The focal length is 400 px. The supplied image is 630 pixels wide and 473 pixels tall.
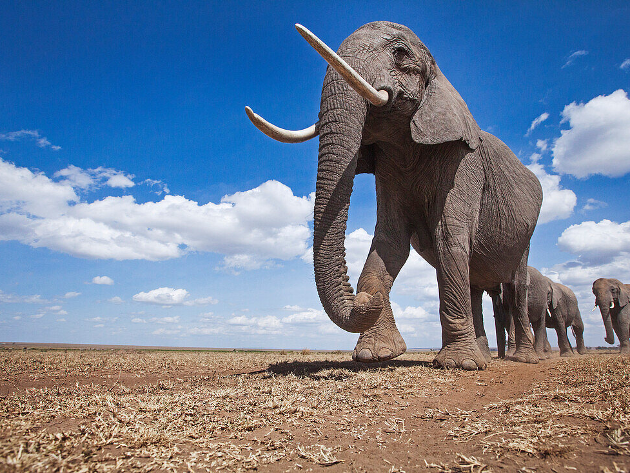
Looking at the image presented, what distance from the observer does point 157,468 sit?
2.19 m

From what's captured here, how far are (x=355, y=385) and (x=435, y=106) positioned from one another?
4669 mm

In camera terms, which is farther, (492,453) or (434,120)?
(434,120)

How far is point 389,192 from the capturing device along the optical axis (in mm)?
7591

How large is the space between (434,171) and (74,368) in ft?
22.6

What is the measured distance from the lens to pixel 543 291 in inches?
570

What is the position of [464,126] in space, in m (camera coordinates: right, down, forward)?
(2.54, -1.87, 6.71)

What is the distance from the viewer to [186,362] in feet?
28.0

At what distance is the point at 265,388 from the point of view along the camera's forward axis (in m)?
4.11

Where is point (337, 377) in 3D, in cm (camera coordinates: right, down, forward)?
(28, 172, 490)

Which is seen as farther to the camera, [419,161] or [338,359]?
[338,359]

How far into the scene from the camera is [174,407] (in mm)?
3270

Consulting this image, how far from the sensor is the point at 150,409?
10.4ft

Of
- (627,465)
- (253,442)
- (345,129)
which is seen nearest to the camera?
(627,465)

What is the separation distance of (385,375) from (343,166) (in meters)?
2.71

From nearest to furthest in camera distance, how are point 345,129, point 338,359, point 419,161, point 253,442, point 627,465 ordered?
point 627,465 → point 253,442 → point 345,129 → point 419,161 → point 338,359

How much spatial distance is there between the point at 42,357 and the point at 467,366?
9106mm

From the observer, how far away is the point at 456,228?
658 centimetres

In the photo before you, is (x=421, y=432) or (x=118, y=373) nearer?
(x=421, y=432)

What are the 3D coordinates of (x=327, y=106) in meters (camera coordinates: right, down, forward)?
(0.18, -1.85, 5.74)

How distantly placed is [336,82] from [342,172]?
1466mm

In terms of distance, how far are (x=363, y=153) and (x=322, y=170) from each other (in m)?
2.41

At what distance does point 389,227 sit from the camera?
751 cm
